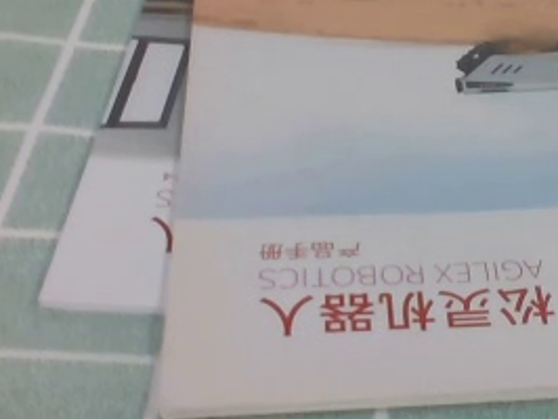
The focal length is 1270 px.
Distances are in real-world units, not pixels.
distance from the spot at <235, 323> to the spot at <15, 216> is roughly 7.8 centimeters
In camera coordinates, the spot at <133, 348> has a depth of 30.9 centimeters.
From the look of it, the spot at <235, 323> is 30.6 centimeters from the camera.
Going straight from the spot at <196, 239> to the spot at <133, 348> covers 3.6 centimeters.
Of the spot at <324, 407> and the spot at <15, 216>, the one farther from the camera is the spot at <15, 216>.
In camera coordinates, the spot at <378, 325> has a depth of 30.1 centimeters.
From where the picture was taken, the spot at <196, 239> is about 33.1 centimeters away.
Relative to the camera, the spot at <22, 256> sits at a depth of 33.9 centimeters.
